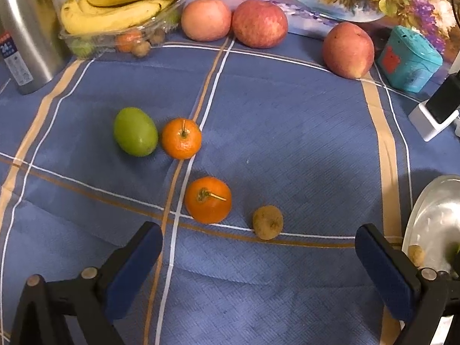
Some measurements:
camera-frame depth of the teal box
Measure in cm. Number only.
27.2

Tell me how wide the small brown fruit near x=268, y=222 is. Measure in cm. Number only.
2.5

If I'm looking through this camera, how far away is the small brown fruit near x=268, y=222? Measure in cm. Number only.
17.1

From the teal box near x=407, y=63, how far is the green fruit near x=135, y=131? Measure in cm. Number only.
36.2

